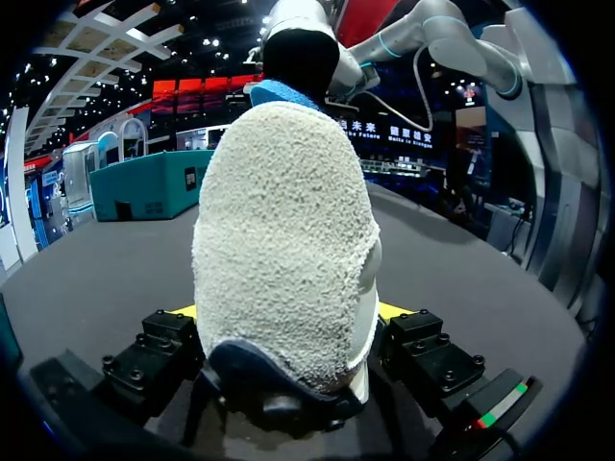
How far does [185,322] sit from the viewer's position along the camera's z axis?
2.56 inches

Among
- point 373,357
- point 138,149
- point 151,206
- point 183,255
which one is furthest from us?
point 138,149

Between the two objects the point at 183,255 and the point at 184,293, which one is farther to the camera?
the point at 183,255

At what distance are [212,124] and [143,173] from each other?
4585mm

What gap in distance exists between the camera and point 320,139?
5.3 centimetres

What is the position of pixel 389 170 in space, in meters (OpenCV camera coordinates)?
(1.154, -0.775, 2.394)

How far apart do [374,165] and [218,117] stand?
363.5 cm

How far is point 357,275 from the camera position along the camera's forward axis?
0.05m

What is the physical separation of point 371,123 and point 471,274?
246.4 centimetres

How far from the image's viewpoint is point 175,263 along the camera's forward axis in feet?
0.68

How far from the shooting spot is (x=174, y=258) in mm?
219

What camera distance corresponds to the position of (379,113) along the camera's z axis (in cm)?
209.4

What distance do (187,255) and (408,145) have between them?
2.85 meters

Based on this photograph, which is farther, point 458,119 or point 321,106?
point 458,119

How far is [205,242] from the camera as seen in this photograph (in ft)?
0.18

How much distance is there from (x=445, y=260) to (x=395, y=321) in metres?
0.21

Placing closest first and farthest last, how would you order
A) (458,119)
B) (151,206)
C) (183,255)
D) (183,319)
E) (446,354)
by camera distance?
1. (446,354)
2. (183,319)
3. (183,255)
4. (151,206)
5. (458,119)

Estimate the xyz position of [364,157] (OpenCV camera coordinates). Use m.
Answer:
(0.786, -0.900, 2.312)

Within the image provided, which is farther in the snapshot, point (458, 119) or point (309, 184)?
point (458, 119)

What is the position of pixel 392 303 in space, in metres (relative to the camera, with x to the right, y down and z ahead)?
(0.079, 0.063, 0.154)

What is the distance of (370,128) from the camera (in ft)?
7.08

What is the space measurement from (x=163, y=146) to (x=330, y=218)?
5489mm

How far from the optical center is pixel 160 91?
3301 mm
